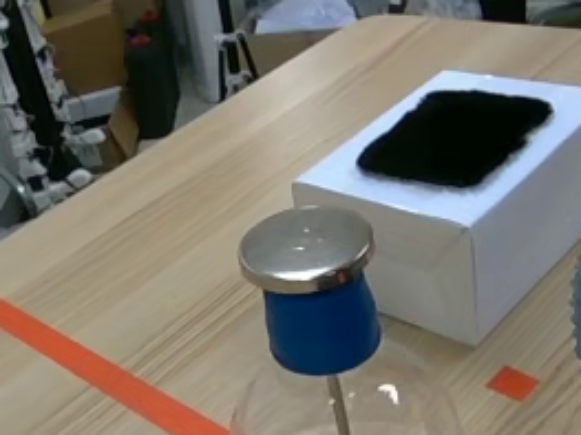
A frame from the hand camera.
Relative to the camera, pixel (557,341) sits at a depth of 0.47 m.
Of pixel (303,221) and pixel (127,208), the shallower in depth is pixel (303,221).
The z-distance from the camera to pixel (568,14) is 2.54 m.
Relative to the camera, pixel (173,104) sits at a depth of 2.60 m.
